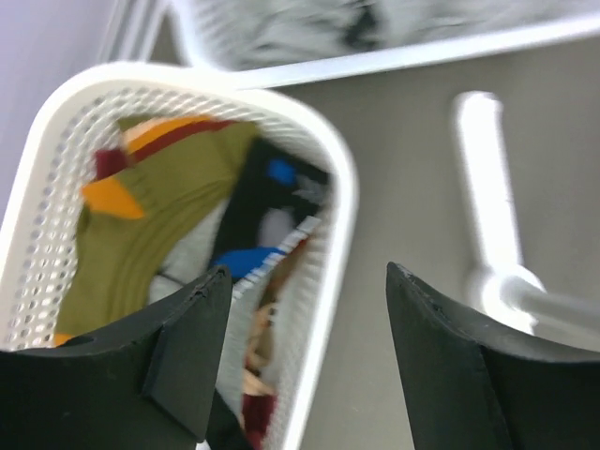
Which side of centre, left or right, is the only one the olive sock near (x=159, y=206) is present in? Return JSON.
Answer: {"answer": "left"}
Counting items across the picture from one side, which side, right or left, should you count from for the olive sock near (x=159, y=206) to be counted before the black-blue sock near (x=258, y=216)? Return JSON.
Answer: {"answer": "left"}
